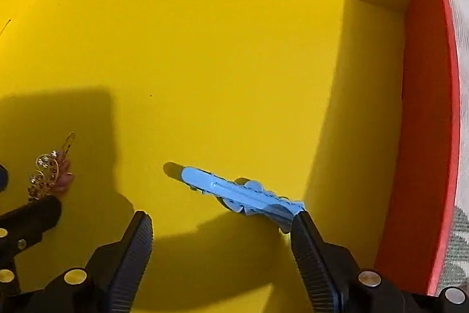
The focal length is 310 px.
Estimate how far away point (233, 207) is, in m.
0.135
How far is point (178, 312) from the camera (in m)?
0.127
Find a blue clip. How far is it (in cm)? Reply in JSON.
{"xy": [250, 200], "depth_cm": 13.0}
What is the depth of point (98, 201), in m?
0.150
